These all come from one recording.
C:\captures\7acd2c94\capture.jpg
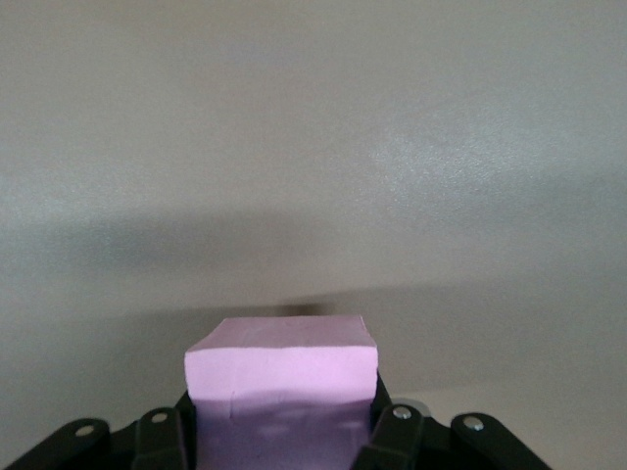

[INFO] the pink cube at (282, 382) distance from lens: 12 cm
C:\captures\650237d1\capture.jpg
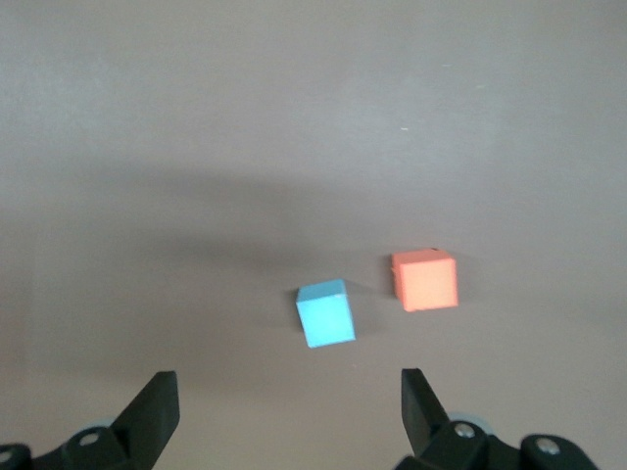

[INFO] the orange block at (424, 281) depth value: 45 cm
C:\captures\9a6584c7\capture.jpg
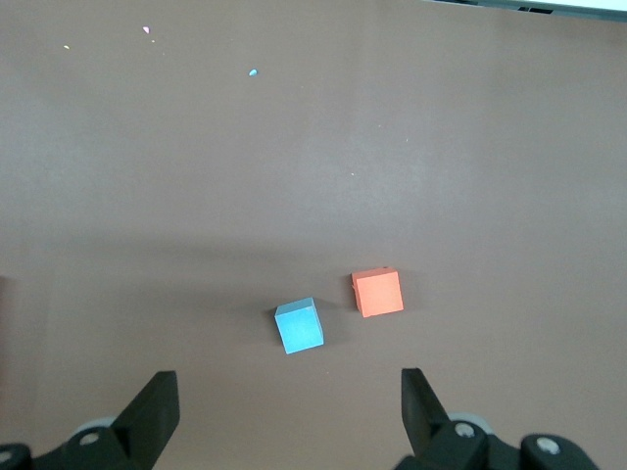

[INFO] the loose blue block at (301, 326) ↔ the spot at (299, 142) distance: 28 cm
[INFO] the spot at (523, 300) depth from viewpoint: 62 cm
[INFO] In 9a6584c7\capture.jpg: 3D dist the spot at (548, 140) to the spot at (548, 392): 42 cm
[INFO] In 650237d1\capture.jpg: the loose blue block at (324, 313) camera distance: 46 cm
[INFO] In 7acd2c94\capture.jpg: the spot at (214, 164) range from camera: 21 cm
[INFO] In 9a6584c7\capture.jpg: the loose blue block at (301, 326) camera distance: 56 cm
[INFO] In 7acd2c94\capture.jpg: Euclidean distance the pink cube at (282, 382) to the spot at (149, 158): 15 cm
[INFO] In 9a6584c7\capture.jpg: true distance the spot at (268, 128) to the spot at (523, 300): 50 cm
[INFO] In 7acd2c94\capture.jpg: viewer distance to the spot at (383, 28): 20 cm
